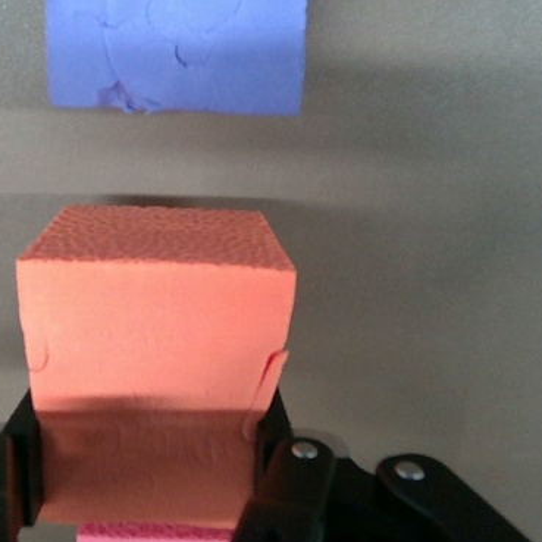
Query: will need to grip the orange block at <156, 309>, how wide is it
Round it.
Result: About 6 centimeters.
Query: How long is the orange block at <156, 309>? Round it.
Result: About 8 centimeters.
